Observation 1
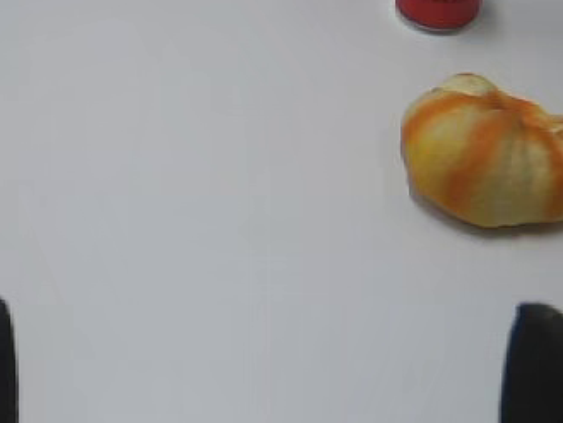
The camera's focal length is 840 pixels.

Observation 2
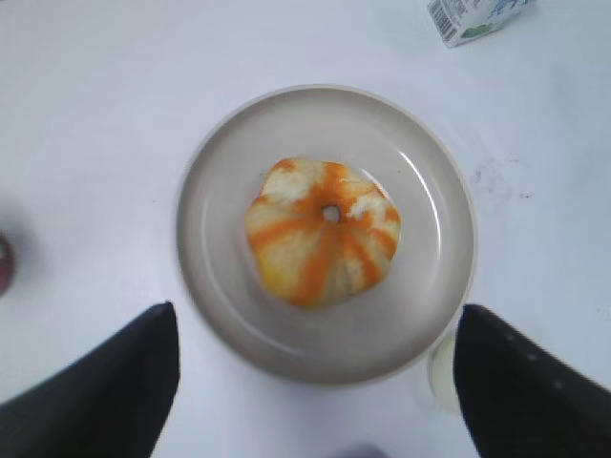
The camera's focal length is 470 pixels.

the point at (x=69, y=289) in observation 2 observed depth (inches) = 13
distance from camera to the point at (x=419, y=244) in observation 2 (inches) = 14
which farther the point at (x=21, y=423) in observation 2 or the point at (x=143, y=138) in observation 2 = point at (x=143, y=138) in observation 2
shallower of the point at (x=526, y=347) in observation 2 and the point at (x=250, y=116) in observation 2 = point at (x=526, y=347) in observation 2
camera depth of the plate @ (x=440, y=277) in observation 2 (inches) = 14
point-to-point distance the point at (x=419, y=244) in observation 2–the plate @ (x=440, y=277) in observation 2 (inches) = 1
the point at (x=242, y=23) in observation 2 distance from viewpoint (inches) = 14
